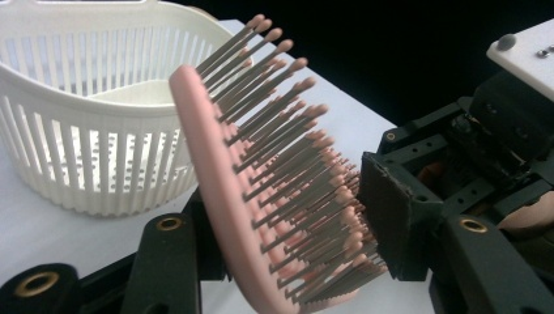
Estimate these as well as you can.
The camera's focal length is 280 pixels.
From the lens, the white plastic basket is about five inches away.
